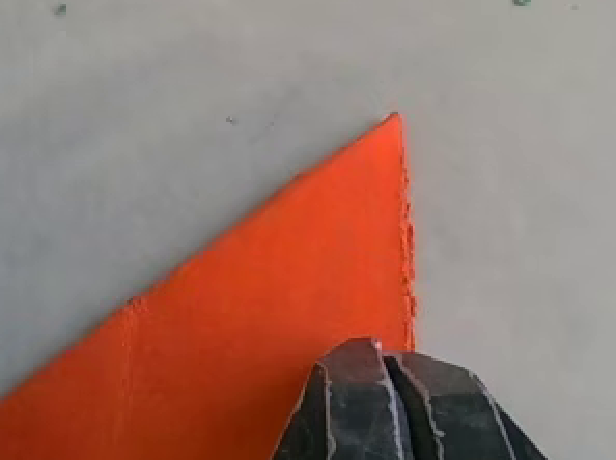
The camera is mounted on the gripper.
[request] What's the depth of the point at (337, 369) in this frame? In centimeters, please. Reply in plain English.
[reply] The camera sees the point at (337, 369) at a depth of 9.0 centimeters.
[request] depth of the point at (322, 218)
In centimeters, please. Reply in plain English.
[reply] The estimated depth of the point at (322, 218) from the camera is 11.9 centimeters.
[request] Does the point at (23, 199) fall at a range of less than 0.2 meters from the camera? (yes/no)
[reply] Yes.
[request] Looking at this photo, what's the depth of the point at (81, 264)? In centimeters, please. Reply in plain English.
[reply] The range from the camera to the point at (81, 264) is 11.7 centimeters.
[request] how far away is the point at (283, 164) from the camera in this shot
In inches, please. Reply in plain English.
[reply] Looking through the camera, the point at (283, 164) is about 5.0 inches away.
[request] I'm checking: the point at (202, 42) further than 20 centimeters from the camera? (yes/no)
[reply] No.
